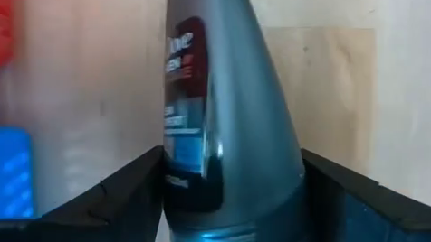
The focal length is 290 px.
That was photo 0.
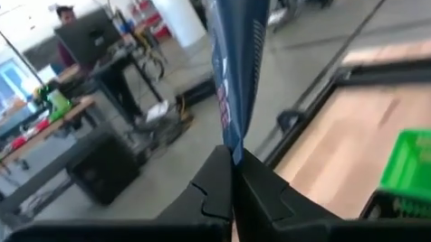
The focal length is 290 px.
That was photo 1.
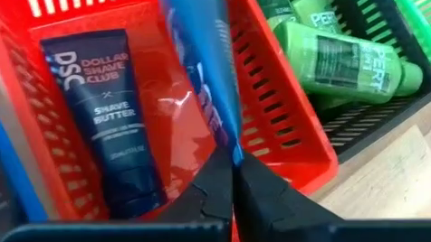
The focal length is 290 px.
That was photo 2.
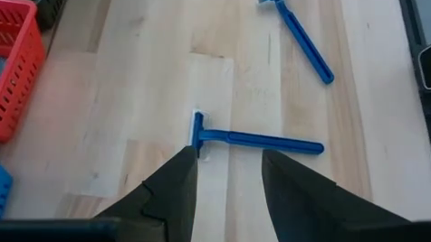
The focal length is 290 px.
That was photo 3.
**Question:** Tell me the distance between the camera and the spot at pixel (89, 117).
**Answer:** 247 mm

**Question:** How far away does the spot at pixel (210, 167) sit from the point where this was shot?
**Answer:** 245 mm

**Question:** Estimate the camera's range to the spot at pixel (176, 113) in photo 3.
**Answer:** 258 mm

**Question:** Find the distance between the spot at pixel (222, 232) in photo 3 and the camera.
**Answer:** 230 mm

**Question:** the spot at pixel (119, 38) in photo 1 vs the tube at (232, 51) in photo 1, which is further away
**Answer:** The spot at pixel (119, 38) in photo 1

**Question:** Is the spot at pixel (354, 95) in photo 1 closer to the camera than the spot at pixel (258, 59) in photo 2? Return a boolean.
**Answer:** False

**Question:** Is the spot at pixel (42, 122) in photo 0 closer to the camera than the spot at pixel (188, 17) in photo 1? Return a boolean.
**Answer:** True

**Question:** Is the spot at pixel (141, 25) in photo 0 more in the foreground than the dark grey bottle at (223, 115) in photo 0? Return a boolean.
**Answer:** False

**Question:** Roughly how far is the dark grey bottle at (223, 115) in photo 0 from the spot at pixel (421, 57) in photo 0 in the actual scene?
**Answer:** 84 mm

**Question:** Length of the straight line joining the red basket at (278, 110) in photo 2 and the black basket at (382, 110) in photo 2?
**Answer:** 78 mm

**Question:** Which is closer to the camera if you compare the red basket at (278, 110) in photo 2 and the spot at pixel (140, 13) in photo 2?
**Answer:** The red basket at (278, 110) in photo 2

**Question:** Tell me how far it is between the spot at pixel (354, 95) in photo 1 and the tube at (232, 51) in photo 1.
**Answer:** 635 mm

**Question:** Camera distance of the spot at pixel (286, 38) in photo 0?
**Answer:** 107 mm

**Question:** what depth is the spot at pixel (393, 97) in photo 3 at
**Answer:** 289 mm

